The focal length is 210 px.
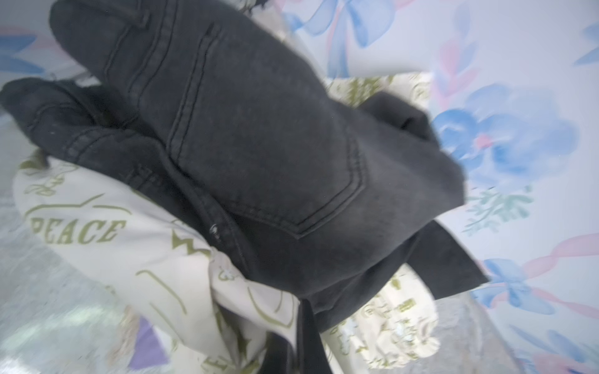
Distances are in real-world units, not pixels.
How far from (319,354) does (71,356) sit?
25.2 centimetres

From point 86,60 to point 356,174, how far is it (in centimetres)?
21.3

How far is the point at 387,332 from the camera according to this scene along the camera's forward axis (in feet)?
0.960

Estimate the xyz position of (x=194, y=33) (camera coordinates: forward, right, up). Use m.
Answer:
(0.138, -0.066, 0.098)

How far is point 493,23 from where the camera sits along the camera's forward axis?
0.224 m

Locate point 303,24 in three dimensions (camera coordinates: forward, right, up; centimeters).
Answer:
(35.6, 1.4, 26.7)

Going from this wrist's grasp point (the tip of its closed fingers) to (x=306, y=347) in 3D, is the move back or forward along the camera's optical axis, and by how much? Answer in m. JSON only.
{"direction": "back", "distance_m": 0.028}

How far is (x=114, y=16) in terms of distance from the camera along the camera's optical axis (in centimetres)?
14.1

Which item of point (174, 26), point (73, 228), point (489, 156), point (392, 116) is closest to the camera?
point (73, 228)

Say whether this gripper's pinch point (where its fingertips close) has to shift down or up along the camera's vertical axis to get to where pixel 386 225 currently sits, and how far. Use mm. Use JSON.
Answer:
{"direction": "up", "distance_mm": 27}

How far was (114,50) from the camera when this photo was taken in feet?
0.475

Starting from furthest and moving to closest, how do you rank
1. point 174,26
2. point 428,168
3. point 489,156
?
1. point 489,156
2. point 428,168
3. point 174,26

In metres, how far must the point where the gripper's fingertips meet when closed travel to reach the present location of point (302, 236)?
0.067

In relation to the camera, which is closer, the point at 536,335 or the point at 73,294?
the point at 73,294

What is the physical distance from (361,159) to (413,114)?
0.115m

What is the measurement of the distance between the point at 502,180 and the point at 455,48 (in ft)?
0.632

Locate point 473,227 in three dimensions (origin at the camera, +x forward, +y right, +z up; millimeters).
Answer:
(385, 330, -62)

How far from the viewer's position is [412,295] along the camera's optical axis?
0.265 m

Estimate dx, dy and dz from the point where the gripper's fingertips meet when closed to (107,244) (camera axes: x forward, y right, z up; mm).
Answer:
(-2, -82, 29)

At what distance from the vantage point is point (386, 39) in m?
0.294

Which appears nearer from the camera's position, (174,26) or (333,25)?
(174,26)

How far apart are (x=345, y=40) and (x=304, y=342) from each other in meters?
0.383

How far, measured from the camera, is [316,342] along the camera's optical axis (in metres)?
0.068

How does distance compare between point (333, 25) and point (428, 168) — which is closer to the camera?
point (428, 168)

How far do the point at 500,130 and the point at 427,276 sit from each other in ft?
0.674

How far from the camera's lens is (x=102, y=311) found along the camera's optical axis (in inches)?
7.69

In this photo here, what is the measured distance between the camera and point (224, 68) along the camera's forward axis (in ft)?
0.455
